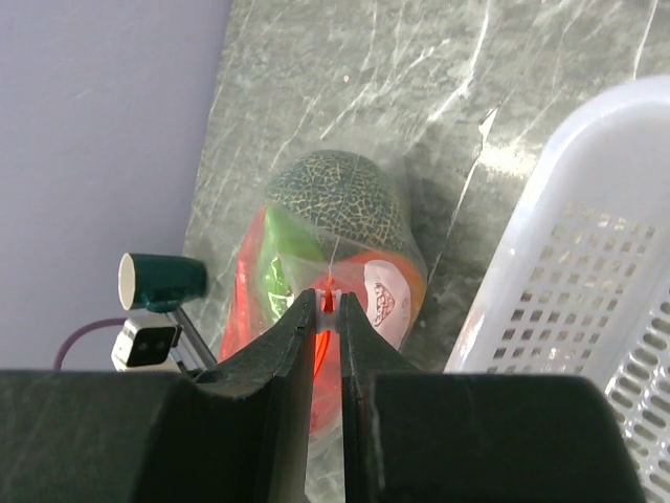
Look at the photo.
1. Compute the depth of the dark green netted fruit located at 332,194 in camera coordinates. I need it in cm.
25.6
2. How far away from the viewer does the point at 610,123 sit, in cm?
15.1
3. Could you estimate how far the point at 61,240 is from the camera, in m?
0.647
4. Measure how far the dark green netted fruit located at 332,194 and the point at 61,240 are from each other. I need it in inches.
23.2
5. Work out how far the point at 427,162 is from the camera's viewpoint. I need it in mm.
341
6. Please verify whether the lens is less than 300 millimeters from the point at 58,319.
No
